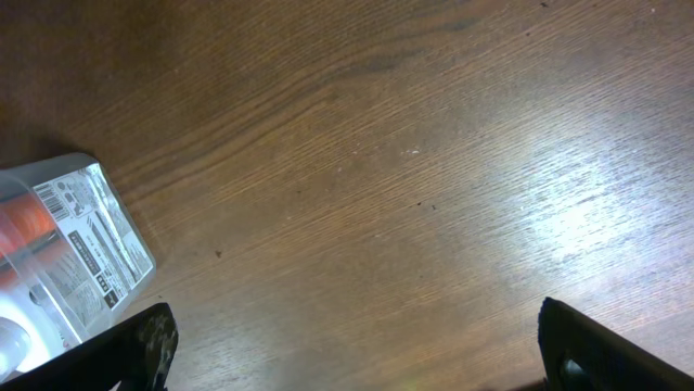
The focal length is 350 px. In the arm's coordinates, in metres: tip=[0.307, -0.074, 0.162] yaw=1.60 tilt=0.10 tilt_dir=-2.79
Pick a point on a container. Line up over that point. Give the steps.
Container: at (78, 266)
Where the gripper would land: (352, 164)
Offset right in the image ≈ -0.161 m
Offset up in the image ≈ -0.044 m
Image right, in the arm's axes = (cos(yaw), sin(yaw)) = (cos(1.60), sin(1.60)) = (-0.029, 1.000)
Image up, in the arm's axes = (-sin(yaw), cos(yaw)) = (-1.000, -0.029)
Move = offset right × image right + offset up × image up = -0.161 × (-0.029, 1.000) + (-0.044) × (-1.000, -0.029) = (0.049, -0.160) m
Goal = tip + move = (0.307, -0.074) + (0.049, -0.160) = (0.356, -0.234) m
Distance to move = √(0.049² + (-0.160)²) = 0.167 m
Lined up before moving (within 0.02 m)? 0.167 ≥ 0.02, so no
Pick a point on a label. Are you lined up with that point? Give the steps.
Label: at (76, 196)
Where the gripper would land: (352, 164)
Offset right in the image ≈ -0.181 m
Offset up in the image ≈ -0.013 m
Image right, in the arm's axes = (cos(yaw), sin(yaw)) = (cos(1.60), sin(1.60)) = (-0.029, 1.000)
Image up, in the arm's axes = (-sin(yaw), cos(yaw)) = (-1.000, -0.029)
Move = offset right × image right + offset up × image up = -0.181 × (-0.029, 1.000) + (-0.013) × (-1.000, -0.029) = (0.018, -0.181) m
Goal = tip + move = (0.307, -0.074) + (0.018, -0.181) = (0.325, -0.255) m
Distance to move = √(0.018² + (-0.181)²) = 0.182 m
Lined up (within 0.02 m)? 0.182 ≥ 0.02, so no
